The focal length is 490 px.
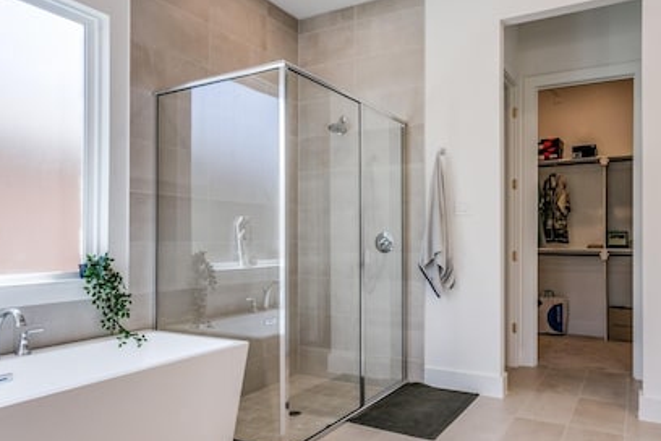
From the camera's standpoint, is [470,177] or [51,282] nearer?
[51,282]

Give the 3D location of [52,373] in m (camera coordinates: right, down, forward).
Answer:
(-1.25, 0.70, 2.27)

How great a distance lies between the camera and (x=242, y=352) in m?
2.35

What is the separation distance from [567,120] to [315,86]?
3773 millimetres

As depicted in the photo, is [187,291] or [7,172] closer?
[7,172]

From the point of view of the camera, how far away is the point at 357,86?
12.8 ft

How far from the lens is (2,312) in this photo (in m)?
2.26

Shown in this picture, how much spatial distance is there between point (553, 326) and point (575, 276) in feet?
2.04

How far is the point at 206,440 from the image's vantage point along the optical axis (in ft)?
7.38

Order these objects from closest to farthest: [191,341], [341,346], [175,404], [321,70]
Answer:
[175,404] < [191,341] < [341,346] < [321,70]

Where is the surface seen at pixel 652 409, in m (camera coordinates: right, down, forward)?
(1.91, 1.12, 2.72)

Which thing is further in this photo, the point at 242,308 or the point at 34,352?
the point at 242,308

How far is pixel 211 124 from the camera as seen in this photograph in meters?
2.94

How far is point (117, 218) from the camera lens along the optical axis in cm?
275

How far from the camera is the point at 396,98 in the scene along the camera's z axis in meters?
3.72

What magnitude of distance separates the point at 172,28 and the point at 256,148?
0.97 metres

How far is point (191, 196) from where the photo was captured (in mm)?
2982

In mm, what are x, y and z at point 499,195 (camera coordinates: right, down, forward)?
(1175, -172, 3290)

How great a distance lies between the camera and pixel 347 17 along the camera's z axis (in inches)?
156

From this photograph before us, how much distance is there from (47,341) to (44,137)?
3.35ft

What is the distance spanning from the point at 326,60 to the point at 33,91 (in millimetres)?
2219

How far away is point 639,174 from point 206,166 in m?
3.07

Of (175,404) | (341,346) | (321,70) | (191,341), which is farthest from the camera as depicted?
(321,70)
